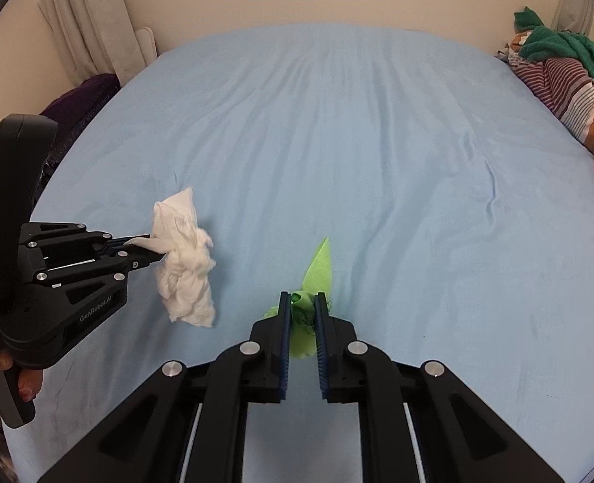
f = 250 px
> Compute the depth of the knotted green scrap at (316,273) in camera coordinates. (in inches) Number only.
5.2
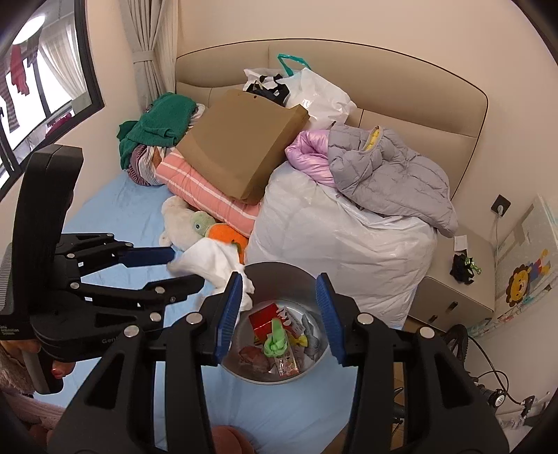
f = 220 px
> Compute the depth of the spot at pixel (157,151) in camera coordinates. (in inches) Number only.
35.9
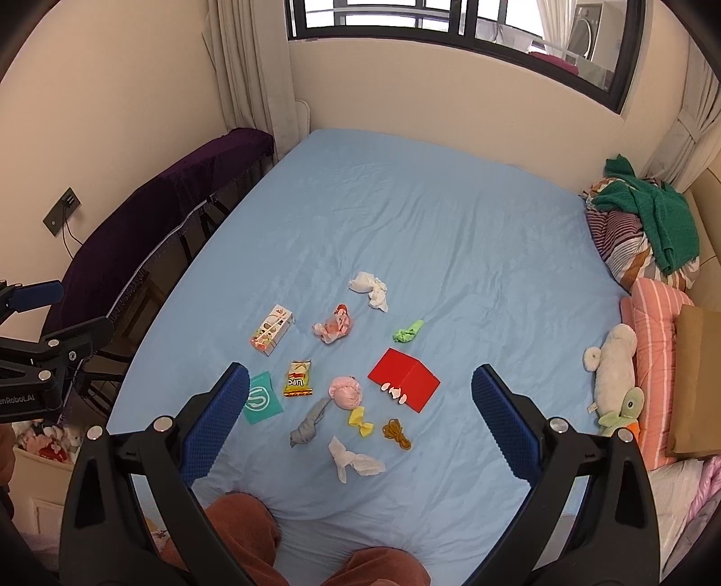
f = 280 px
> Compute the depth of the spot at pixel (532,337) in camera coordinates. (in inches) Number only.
24.5
